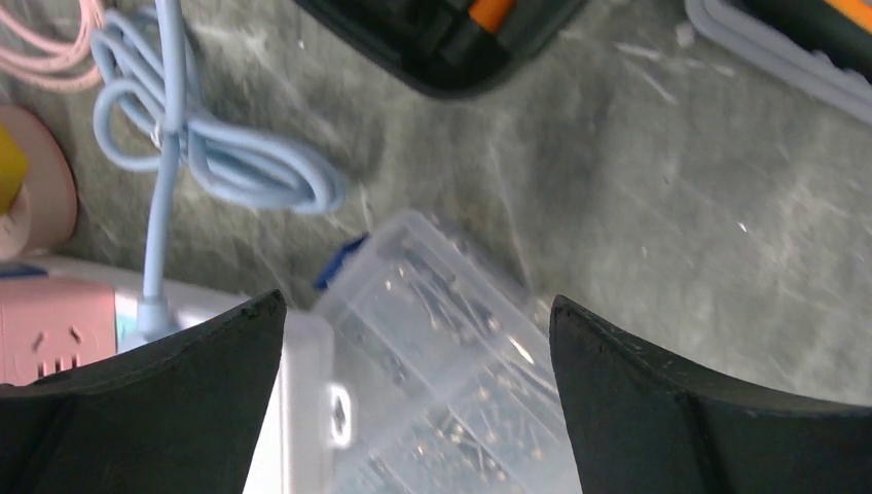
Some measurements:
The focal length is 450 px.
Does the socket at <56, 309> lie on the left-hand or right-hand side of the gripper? Left
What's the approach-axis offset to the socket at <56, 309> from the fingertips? 1.0in
